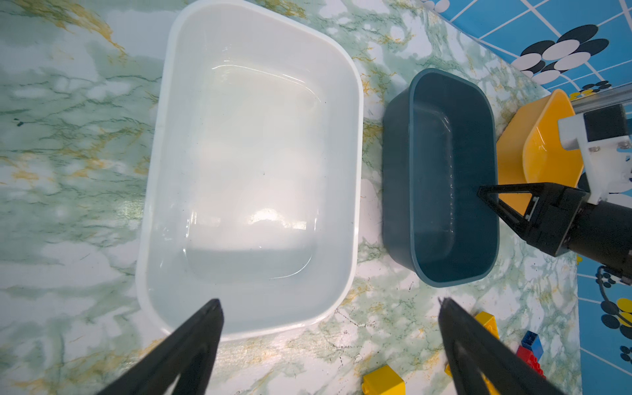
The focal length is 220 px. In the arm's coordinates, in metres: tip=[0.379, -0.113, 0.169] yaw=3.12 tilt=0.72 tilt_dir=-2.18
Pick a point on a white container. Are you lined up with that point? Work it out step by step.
White container: at (249, 235)
Going straight down, the gripper lands at: (262, 252)
Error right in the picture ≈ -0.013 m
Error up in the picture ≈ 0.017 m
Picture right, in the arm's axes = (cos(yaw), sin(yaw)) = (cos(3.12), sin(3.12)) = (-1.000, 0.022)
Picture up, in the arm's axes = (-sin(yaw), cos(yaw)) = (-0.022, -1.000)
Move = error right · picture right + error up · picture up = -0.013 · (-1.000, 0.022) + 0.017 · (-0.022, -1.000) = (0.013, -0.017) m
Goal = tip + move = (0.379, -0.113) + (0.013, -0.017) = (0.392, -0.130) m
Distance to move = √(0.013² + (-0.017)²) = 0.021 m
Lined up (within 0.02 m)? 0.021 ≥ 0.02, so no
